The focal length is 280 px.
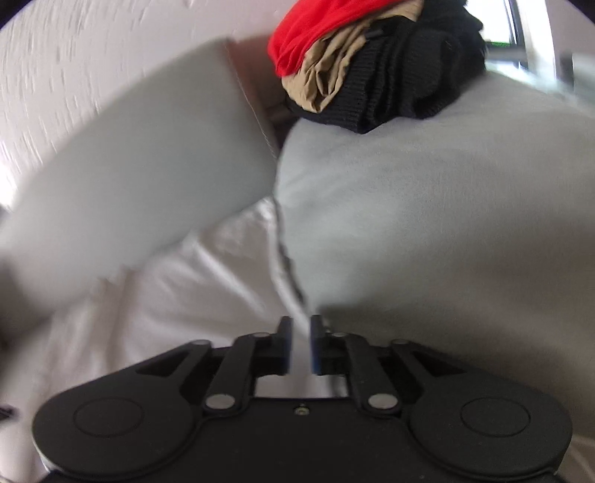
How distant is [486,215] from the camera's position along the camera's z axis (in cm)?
11.3

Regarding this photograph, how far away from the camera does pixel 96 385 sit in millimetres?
55

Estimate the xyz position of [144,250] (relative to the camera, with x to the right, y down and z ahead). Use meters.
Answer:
(-0.241, -0.013, 0.370)

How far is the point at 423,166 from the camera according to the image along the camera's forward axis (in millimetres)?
156

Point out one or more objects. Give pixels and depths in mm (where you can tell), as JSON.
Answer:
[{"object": "window", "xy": [513, 37]}, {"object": "grey cushion", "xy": [446, 223], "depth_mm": 127}]

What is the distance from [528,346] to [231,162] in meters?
0.371

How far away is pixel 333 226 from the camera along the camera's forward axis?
7.56 inches

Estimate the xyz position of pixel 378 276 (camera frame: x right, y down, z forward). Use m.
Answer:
(0.040, 0.009, 0.144)

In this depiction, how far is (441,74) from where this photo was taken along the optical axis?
16.9cm

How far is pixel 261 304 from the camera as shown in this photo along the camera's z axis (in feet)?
0.706

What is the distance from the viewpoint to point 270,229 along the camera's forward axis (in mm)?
286

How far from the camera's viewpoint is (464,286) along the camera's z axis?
0.350 feet

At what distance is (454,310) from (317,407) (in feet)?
0.253

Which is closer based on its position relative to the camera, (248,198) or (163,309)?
(163,309)

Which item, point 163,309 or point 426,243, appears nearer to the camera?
point 426,243

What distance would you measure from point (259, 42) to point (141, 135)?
25.9cm

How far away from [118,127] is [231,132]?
187 millimetres

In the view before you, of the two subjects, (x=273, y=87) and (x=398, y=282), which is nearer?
(x=398, y=282)
